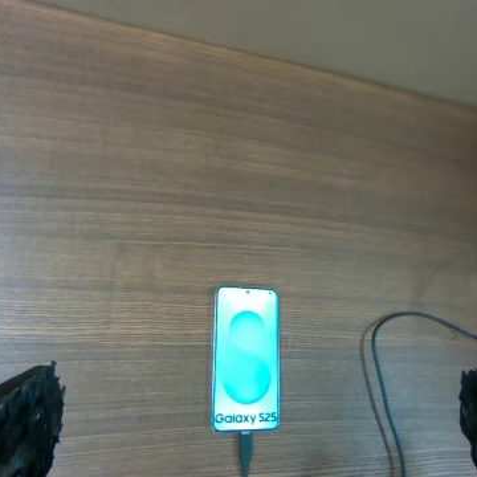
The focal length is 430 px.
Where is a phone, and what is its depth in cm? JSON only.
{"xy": [247, 329], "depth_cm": 46.0}
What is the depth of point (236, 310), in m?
0.462
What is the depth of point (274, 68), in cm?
59.4
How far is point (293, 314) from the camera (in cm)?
49.2
